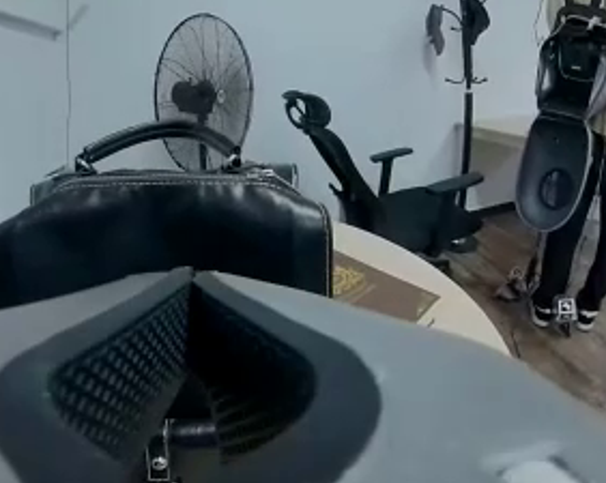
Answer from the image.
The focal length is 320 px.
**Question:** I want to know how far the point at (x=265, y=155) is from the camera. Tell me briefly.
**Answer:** Looks like 1.89m.

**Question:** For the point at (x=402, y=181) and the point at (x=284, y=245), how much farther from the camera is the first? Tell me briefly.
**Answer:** Just about 1.98m.

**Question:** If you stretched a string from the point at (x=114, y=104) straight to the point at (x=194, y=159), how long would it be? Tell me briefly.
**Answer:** Best guess: 0.63m.

